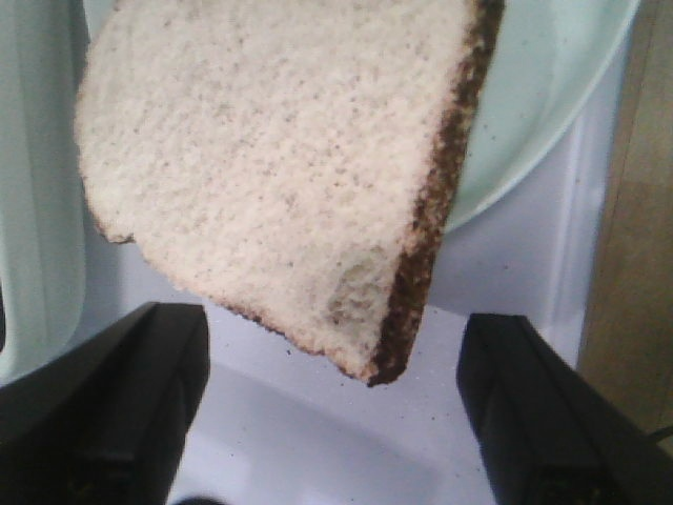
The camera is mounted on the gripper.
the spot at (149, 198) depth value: 17.6 cm
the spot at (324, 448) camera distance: 20.8 cm
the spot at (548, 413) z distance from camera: 8.1 cm
